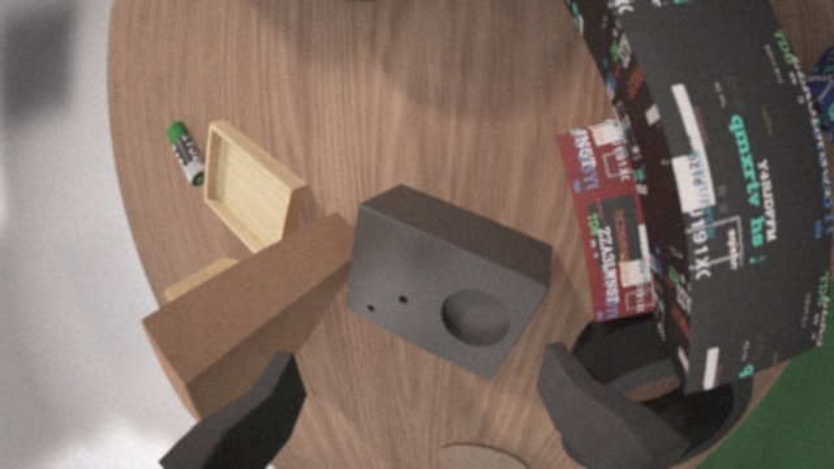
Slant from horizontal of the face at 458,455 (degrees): 0
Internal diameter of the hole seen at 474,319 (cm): 2.9
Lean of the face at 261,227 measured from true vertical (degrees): 90
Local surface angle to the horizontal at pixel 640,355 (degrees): 90
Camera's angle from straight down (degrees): 33
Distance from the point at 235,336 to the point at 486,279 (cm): 9.5
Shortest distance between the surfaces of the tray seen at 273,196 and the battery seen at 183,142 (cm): 1.2
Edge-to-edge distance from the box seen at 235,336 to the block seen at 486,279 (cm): 0.9
